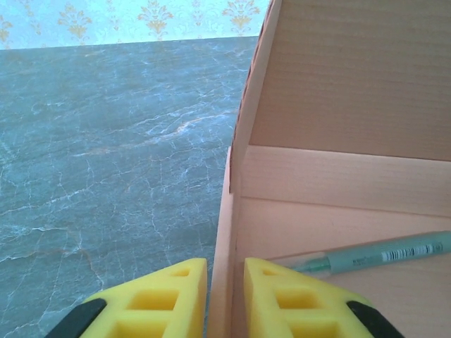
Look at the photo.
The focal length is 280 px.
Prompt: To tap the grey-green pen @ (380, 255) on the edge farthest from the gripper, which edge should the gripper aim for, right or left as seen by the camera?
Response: Right.

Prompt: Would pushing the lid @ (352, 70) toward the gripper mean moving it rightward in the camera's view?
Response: No.

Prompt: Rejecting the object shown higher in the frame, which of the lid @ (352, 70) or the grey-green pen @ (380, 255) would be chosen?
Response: The grey-green pen.

